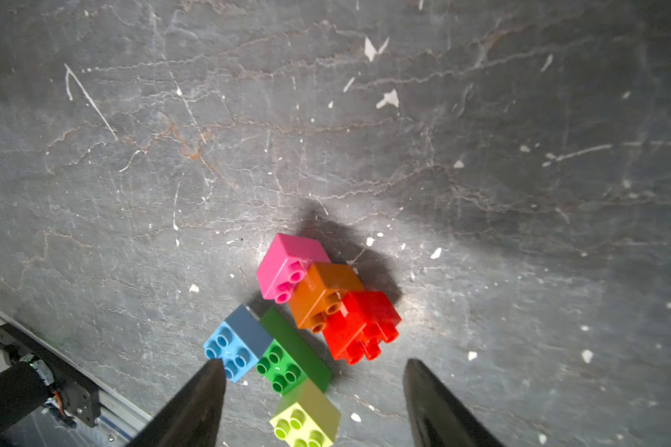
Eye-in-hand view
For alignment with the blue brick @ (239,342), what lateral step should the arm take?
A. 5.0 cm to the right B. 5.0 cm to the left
B. 5.0 cm to the left
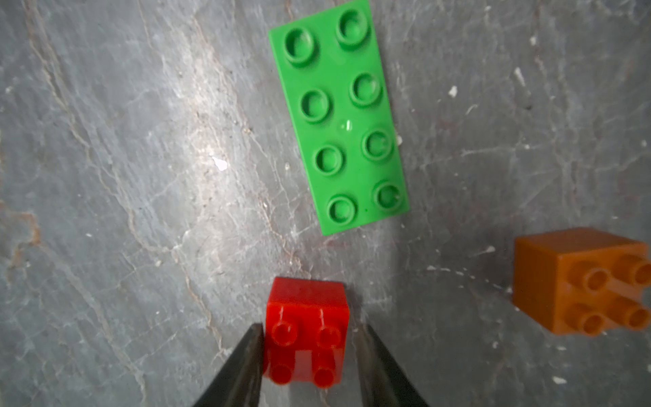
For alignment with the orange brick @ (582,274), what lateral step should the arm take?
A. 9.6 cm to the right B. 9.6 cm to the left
A. 9.6 cm to the right
